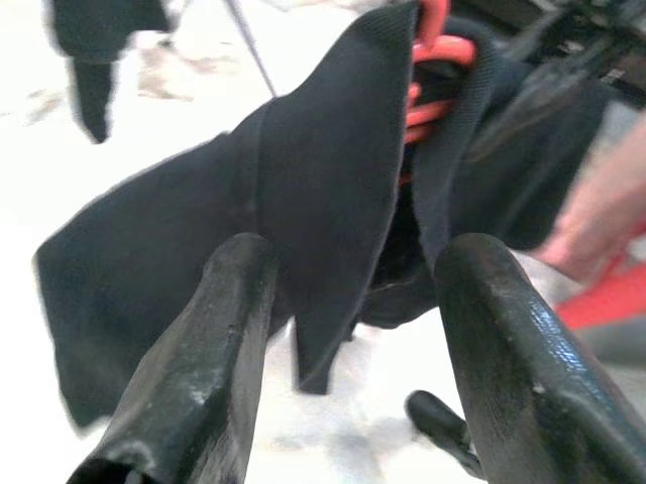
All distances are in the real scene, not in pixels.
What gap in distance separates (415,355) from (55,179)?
2.879ft

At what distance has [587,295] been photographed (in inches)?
33.19

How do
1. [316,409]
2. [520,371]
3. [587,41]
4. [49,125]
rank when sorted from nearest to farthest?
[520,371] < [587,41] < [316,409] < [49,125]

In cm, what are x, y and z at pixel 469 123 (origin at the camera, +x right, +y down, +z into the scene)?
(6.0, -5.0, 16.8)

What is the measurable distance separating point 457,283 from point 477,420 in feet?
0.09

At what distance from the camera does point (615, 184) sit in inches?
32.29

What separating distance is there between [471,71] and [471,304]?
0.12 metres

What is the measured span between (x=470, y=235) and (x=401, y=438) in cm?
75.4

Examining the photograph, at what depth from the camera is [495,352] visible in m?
0.07

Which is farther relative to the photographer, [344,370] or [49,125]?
[49,125]

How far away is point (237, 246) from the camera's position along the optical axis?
9.0 cm

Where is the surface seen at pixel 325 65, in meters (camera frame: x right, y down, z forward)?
(0.000, -0.062, 0.140)

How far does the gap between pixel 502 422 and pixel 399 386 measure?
77.8cm

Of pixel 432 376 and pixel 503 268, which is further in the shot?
pixel 432 376

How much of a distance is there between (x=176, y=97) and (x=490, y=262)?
115.3 cm

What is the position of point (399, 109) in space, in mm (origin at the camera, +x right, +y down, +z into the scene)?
(23, -42, 126)

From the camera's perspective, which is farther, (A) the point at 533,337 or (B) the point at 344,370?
(B) the point at 344,370

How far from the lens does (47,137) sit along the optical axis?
0.97 metres

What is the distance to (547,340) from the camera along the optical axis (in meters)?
0.06

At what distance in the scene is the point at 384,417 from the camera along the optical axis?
0.76m

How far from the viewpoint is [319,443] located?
725 millimetres

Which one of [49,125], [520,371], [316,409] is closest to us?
[520,371]

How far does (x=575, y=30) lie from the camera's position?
211 millimetres
